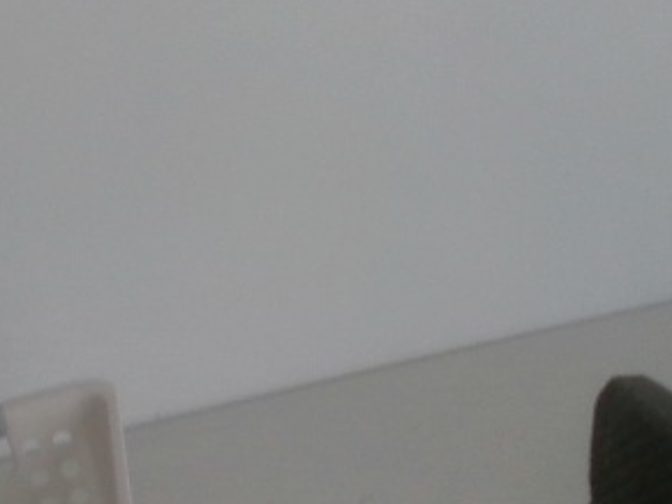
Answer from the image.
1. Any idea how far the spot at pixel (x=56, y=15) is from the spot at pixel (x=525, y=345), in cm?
37.3 centimetres
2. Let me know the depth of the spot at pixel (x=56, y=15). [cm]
54.8 centimetres
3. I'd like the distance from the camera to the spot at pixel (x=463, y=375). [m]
0.697 metres
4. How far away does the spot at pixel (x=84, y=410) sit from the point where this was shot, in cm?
48.2 centimetres
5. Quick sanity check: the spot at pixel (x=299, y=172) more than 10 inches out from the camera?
Yes
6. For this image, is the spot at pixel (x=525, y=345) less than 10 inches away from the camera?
No
